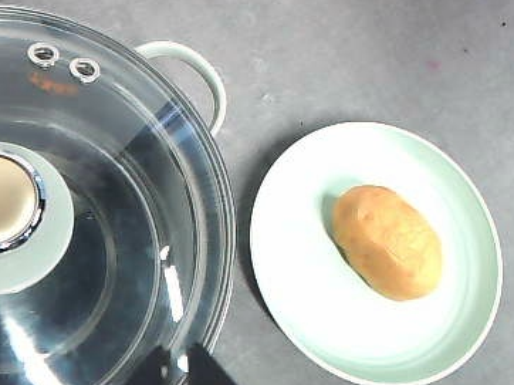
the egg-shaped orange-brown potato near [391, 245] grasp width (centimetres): 6
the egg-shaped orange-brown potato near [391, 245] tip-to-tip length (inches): 4
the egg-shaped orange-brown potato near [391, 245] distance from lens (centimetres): 45
